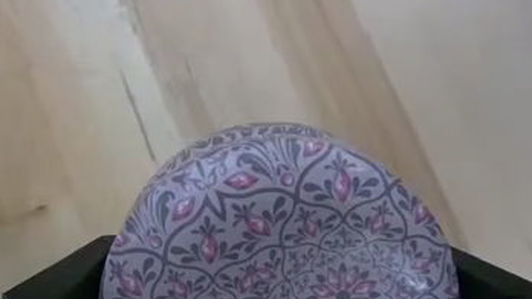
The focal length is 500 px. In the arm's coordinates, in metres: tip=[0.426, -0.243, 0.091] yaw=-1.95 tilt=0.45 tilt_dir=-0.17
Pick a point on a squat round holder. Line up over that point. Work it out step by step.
Squat round holder: pixel (278, 279)
Spot straight below the gripper: (270, 259)
Error right in the image: about 0.001 m
Error up in the image: about -0.001 m
Image right, in the arm's axes = (cos(yaw), sin(yaw)) = (cos(-1.95), sin(-1.95)) = (-0.370, -0.929)
Image up, in the arm's axes = (-sin(yaw), cos(yaw)) = (0.929, -0.370)
Move = error right * image right + error up * image up = 0.001 * (-0.370, -0.929) + (-0.001) * (0.929, -0.370) = (-0.001, -0.001) m
Goal = tip + move = (0.426, -0.243) + (-0.001, -0.001) = (0.425, -0.244) m
Distance to move = sqrt((-0.001)^2 + (-0.001)^2) = 0.001 m
Lined up before the move (within 0.02 m)? 0.001 < 0.02, so yes
